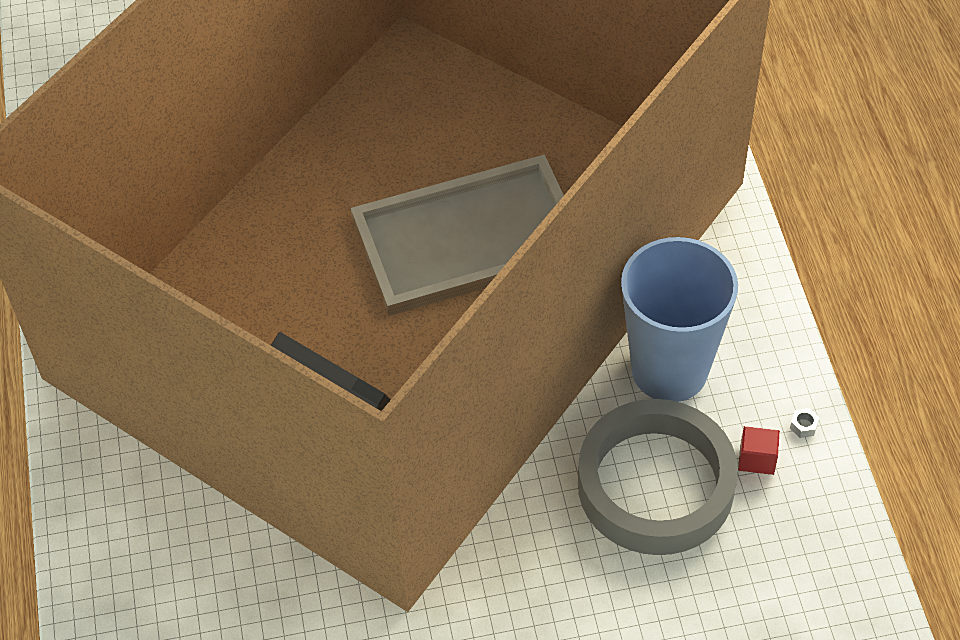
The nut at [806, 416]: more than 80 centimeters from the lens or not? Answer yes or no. Yes
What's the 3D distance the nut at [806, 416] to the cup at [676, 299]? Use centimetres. Approx. 11.2 centimeters
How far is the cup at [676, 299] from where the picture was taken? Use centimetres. Approx. 116.2 centimeters
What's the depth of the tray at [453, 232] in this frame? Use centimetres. Approx. 124.4 centimeters
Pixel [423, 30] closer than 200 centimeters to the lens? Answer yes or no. Yes
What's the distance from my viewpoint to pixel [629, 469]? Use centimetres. Approx. 114.0 centimeters
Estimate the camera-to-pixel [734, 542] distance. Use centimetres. Approx. 110.9 centimeters
